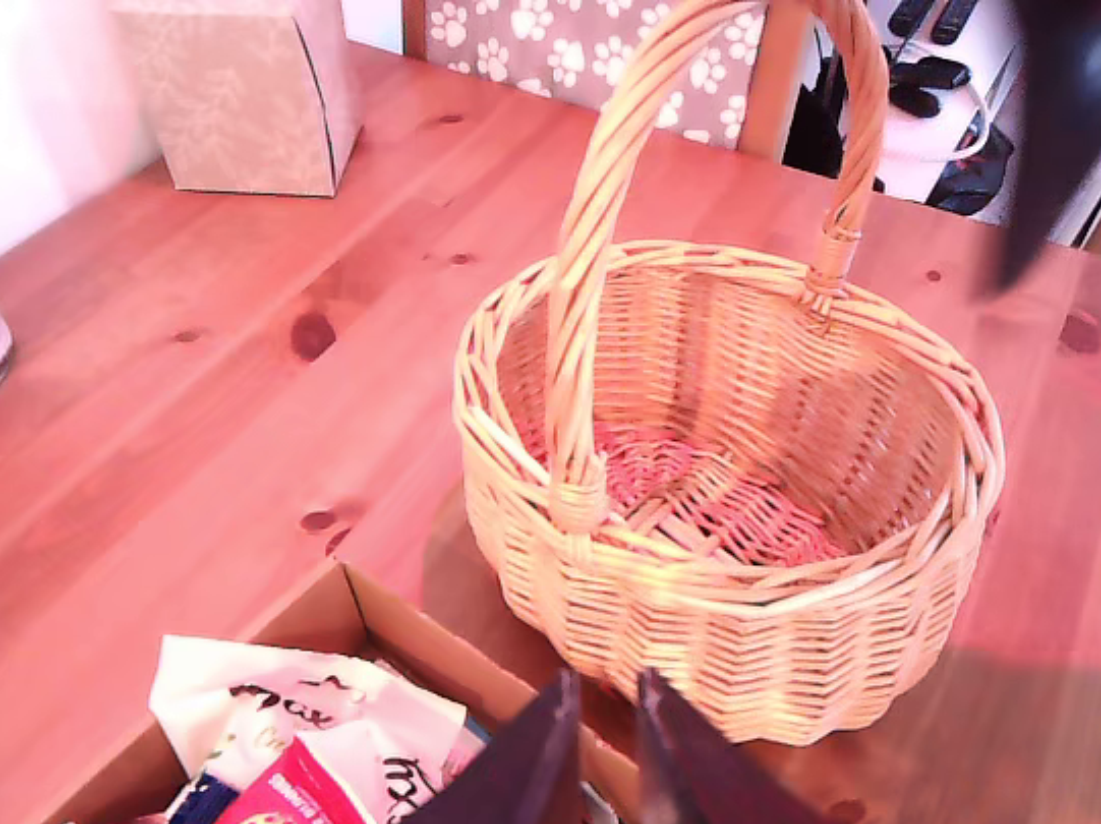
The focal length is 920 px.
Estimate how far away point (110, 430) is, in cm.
49.7
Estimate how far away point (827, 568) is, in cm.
29.3
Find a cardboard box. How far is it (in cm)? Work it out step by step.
Location: (247, 86)
Edge pixels: (143, 97), (357, 97)
Size in the image = 357 - 143 = 214 px
True size ≈ 13.7 cm
Depth = focal length * true size / size in the image = 920 * 13.7 / 214 = 58.9 cm
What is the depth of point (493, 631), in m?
0.419
